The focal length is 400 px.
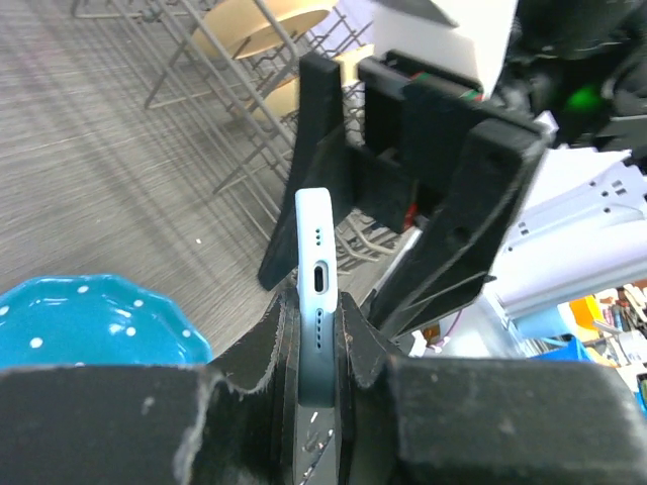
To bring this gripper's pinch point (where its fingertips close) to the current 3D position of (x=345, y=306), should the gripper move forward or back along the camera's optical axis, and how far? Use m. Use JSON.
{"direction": "back", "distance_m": 0.029}

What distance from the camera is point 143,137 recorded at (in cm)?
41.9

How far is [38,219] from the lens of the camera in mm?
316

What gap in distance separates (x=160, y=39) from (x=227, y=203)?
0.235m

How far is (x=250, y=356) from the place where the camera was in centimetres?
8.2

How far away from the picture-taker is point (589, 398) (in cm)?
3.2

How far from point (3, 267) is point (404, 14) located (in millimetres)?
316

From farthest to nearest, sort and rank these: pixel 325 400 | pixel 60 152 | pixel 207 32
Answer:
pixel 60 152
pixel 207 32
pixel 325 400

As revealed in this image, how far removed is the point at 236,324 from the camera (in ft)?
1.320

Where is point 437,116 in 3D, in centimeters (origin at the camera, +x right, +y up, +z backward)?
(4.6, 5.2, -16.0)

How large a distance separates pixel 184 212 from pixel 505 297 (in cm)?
73.4

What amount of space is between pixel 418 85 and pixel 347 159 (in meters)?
0.065

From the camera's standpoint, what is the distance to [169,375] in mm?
33

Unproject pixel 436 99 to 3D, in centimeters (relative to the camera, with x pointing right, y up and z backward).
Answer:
(4.4, 5.7, -15.6)

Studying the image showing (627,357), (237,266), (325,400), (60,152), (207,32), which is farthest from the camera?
(627,357)

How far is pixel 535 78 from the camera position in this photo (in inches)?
7.56

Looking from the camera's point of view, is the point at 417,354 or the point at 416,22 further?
the point at 417,354

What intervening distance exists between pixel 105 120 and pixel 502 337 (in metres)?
0.807

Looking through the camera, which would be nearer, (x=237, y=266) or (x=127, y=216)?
(x=127, y=216)

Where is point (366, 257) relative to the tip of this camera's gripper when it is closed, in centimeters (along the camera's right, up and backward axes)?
(4.2, 0.7, -21.7)

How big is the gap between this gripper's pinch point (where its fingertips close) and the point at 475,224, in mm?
67

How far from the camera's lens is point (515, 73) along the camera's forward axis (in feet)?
0.626

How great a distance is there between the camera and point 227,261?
0.428 m

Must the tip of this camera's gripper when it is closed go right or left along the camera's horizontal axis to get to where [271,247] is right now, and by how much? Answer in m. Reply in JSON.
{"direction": "left", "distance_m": 0.025}

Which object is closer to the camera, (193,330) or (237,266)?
(193,330)

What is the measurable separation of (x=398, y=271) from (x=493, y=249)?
0.043 meters

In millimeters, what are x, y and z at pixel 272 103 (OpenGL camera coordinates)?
(-52, 141, -395)
